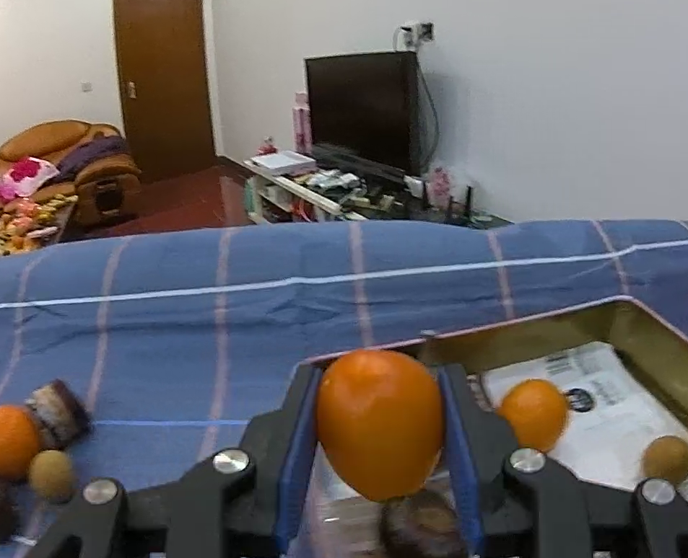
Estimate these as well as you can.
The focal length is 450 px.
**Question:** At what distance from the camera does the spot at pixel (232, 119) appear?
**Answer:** approx. 370.8 centimeters

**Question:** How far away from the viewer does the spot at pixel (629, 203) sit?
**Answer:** approx. 96.3 centimeters

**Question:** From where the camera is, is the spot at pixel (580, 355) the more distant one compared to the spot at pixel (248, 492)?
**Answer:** yes

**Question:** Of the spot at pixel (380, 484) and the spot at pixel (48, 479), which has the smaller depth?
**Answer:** the spot at pixel (380, 484)

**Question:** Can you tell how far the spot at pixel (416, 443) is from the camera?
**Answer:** approx. 10.0 centimeters

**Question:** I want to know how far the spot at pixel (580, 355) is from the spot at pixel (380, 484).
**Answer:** approx. 19.5 centimeters

